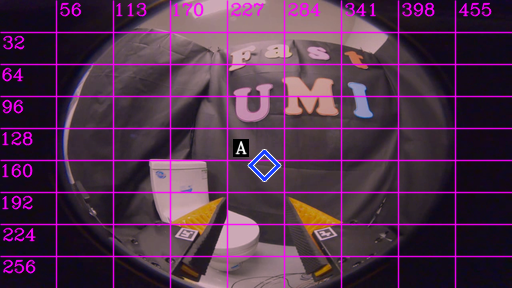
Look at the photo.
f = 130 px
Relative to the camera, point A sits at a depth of 81 centimeters.
